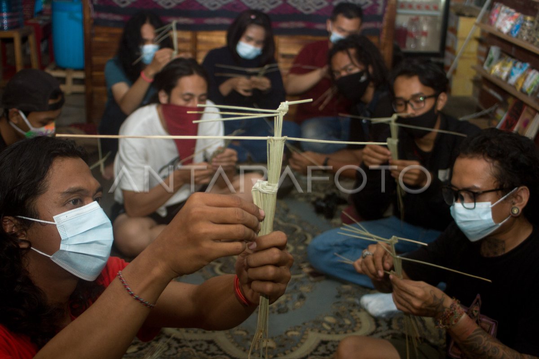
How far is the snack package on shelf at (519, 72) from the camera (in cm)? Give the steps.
Endpoints: (526, 62), (508, 83)
Real span ≈ 18.4 cm
Span in the image = √((526 − 508)² + (83 − 62)²) = 28 px
Focal length ≈ 530 px
Depth = focal length × real span / span in the image = 530 × 18.4 / 28 = 348.3 cm
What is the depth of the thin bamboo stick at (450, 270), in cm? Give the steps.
Endpoints: (396, 257), (491, 281)
Real span ≈ 36.4 cm
Span in the image = √((491 − 396)² + (281 − 257)²) = 98 px
Depth = focal length × real span / span in the image = 530 × 36.4 / 98 = 196.9 cm
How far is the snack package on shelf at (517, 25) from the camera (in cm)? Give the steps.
Endpoints: (521, 14), (512, 37)
Real span ≈ 16.0 cm
Span in the image = √((521 − 512)² + (37 − 14)²) = 25 px
Depth = focal length × real span / span in the image = 530 × 16.0 / 25 = 339.2 cm
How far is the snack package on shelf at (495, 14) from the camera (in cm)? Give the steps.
Endpoints: (499, 3), (490, 24)
Real span ≈ 17.8 cm
Span in the image = √((499 − 490)² + (24 − 3)²) = 23 px
Depth = focal length × real span / span in the image = 530 × 17.8 / 23 = 410.2 cm
